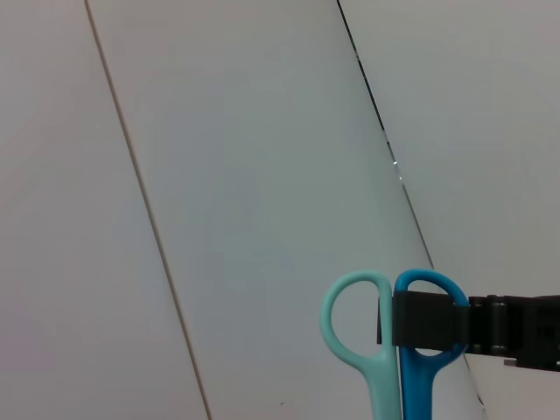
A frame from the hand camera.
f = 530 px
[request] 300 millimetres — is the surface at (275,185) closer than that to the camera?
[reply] no
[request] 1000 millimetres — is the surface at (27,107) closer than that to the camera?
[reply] yes
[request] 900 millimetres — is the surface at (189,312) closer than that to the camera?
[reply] yes
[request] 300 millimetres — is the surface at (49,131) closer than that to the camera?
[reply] no
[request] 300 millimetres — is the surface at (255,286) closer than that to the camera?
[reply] no
